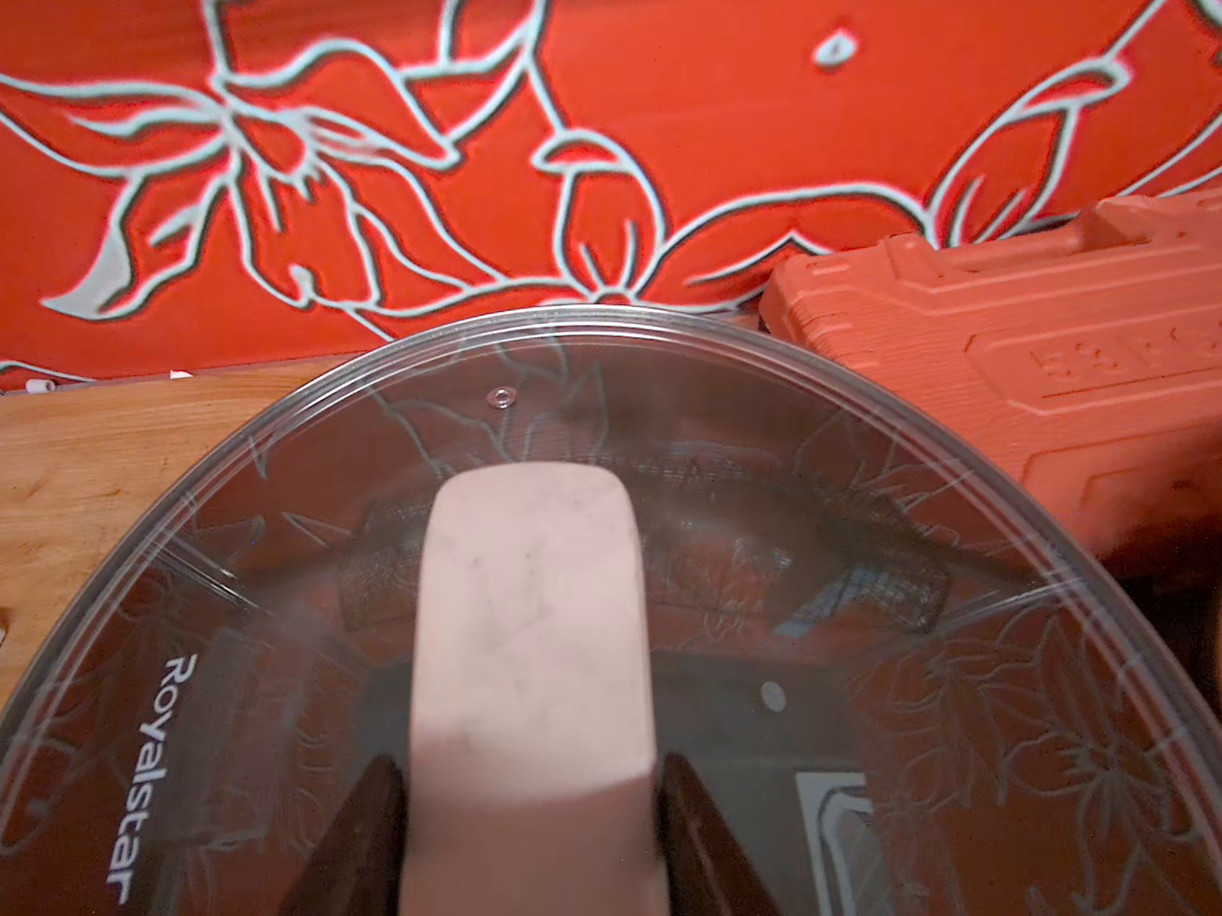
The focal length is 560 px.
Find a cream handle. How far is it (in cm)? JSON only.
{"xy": [534, 606], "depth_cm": 9.7}
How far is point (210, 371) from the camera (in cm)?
43.3
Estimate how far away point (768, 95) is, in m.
0.307
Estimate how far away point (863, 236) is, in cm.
36.6
